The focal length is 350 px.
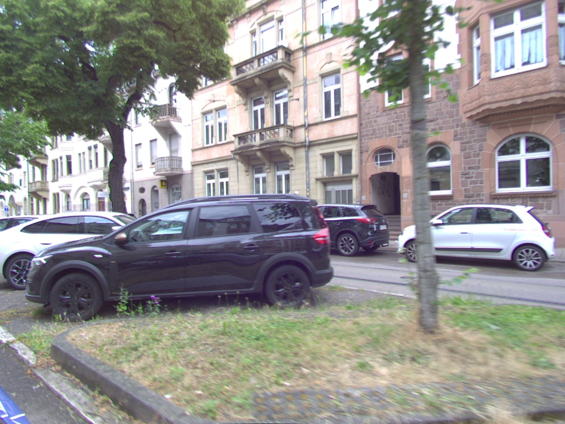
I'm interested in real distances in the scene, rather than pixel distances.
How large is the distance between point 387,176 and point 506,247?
9.31 m

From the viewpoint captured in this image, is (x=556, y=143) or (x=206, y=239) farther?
(x=556, y=143)

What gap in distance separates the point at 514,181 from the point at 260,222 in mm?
13006

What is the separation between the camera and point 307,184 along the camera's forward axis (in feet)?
56.8

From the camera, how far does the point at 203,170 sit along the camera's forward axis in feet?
73.7

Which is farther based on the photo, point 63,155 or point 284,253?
point 63,155

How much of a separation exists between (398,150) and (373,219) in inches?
191

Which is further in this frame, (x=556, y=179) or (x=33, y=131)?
(x=556, y=179)

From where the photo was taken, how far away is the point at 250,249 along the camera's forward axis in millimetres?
4835

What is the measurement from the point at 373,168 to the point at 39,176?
144ft

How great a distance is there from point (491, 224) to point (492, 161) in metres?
4.95

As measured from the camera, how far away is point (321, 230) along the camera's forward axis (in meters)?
5.10

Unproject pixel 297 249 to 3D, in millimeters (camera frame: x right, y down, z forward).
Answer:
(201, 516, 4935)

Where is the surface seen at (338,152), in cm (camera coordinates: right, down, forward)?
(258, -268, 1634)

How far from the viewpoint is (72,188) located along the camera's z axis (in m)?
35.6

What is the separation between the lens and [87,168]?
31.9m

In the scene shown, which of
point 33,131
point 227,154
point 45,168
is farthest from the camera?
point 45,168

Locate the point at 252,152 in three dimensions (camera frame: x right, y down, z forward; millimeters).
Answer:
(-1627, -3071, 18738)

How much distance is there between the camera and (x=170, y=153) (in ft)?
80.8

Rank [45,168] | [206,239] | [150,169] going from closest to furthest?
[206,239], [150,169], [45,168]

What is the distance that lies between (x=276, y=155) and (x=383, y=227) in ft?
28.6

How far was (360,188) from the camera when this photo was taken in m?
15.5

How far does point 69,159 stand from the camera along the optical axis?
3585 centimetres
